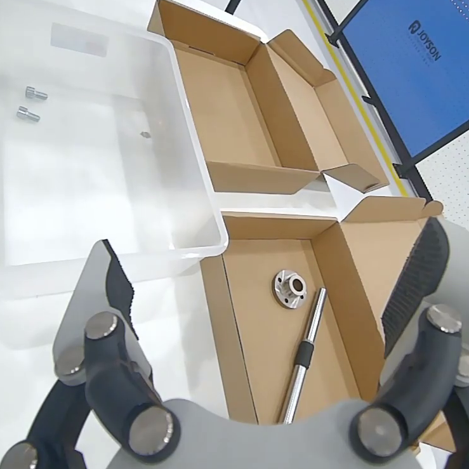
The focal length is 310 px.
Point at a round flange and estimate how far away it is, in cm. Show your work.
Location: (289, 286)
Edges: (275, 275), (303, 302)
Size in the image = √((303 - 275)² + (302 - 275)²) = 39 px
Physical size ≈ 5.4 cm
Distance from the camera = focal length · physical size / size in the image = 310 · 5.4 / 39 = 42.9 cm
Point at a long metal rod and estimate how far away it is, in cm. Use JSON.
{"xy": [306, 347], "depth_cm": 37.6}
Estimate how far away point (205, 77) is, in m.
0.561
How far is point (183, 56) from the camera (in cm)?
55.5
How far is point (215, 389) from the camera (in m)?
0.310
